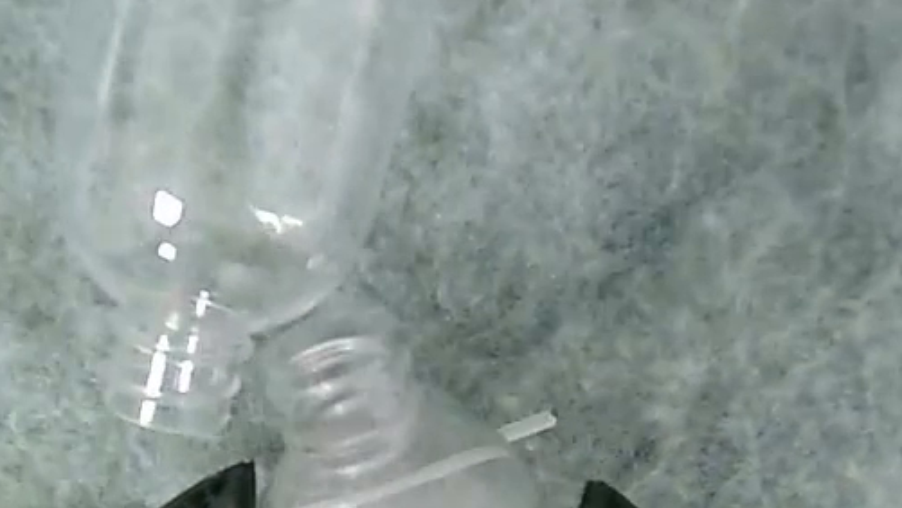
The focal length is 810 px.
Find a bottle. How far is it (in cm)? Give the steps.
Location: (245, 62)
Edge pixels: (61, 123), (375, 197)
Size in the image = √((375 − 61)² + (197 − 123)²) = 323 px
Real size ≈ 5.0 cm
Distance from the camera = focal length × real size / size in the image = 810 × 5.0 / 323 = 12.5 cm
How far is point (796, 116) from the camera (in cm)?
12.9
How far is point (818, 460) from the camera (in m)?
0.146
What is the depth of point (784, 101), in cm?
12.8
